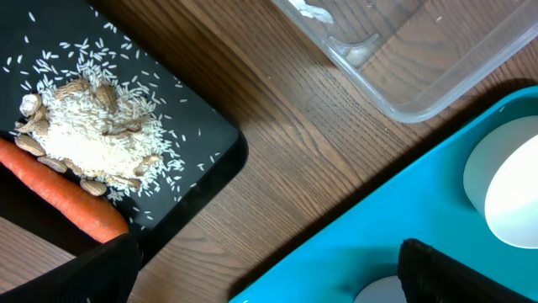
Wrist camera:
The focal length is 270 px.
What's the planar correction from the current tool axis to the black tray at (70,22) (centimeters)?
Left 14.7 cm and up 7.0 cm.
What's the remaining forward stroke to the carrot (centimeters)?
Approx. 12.1 cm.
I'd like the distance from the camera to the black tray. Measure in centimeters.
Approx. 19.9 cm.
